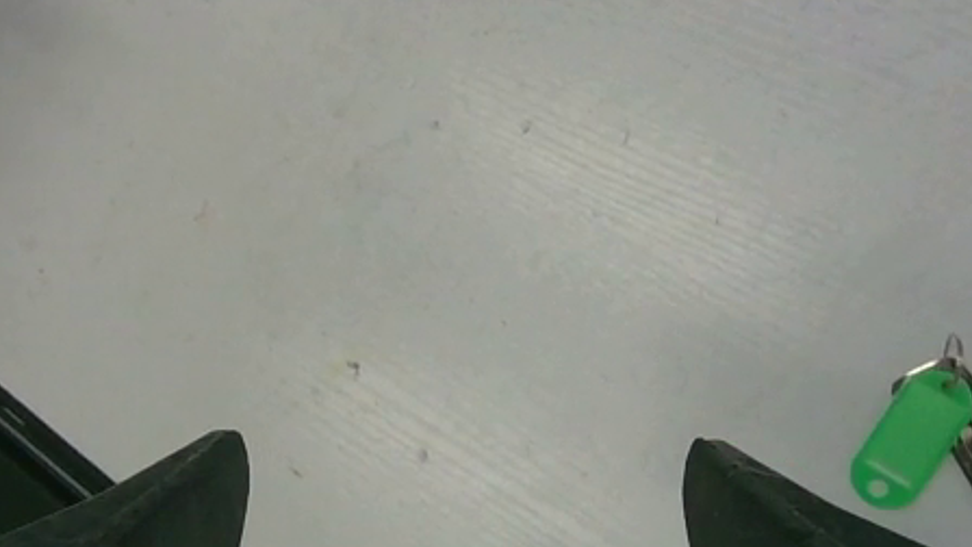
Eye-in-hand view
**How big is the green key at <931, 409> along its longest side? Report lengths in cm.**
Roughly 5.1 centimeters at its longest.

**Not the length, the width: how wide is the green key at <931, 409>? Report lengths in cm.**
2.2 centimeters wide.

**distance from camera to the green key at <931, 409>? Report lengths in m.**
The depth is 0.270 meters.

